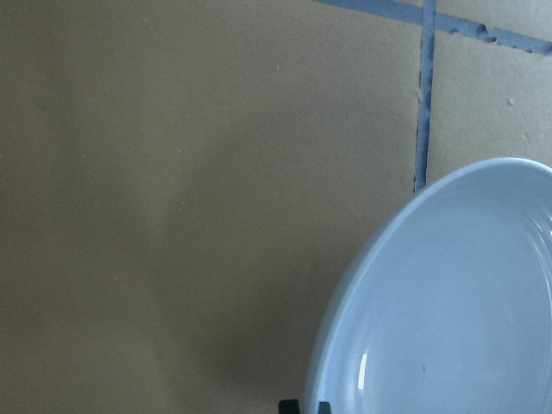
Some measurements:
The surface at (443, 68) — depth?
[A] 47 cm [B] 24 cm
[B] 24 cm
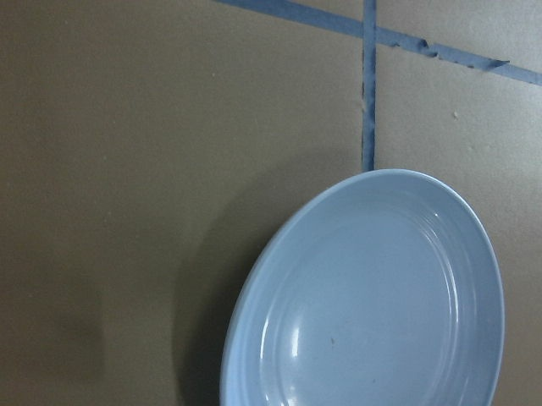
The surface at (80, 277) — depth?
[A] 9 cm [B] 16 cm
[B] 16 cm
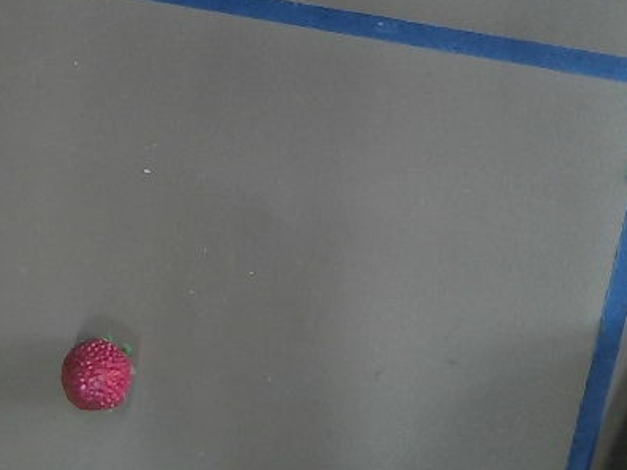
The surface at (250, 397) — depth?
[A] 34 cm [B] 7 cm [C] 16 cm
[A] 34 cm
